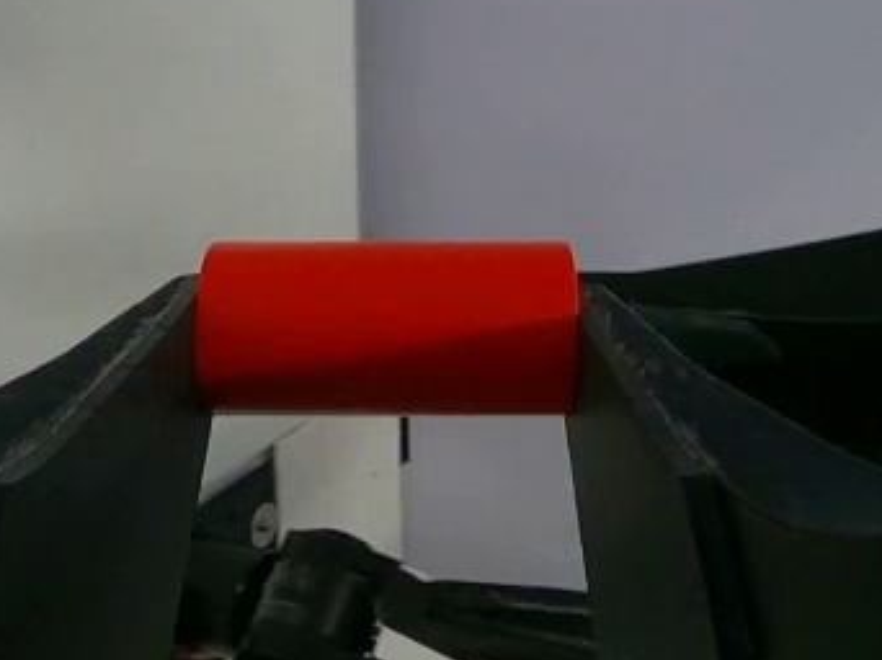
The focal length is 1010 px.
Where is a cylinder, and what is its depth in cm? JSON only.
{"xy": [310, 326], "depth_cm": 12.7}
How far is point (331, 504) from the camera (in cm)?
75.3
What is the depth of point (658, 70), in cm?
73.2
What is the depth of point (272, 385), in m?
0.128
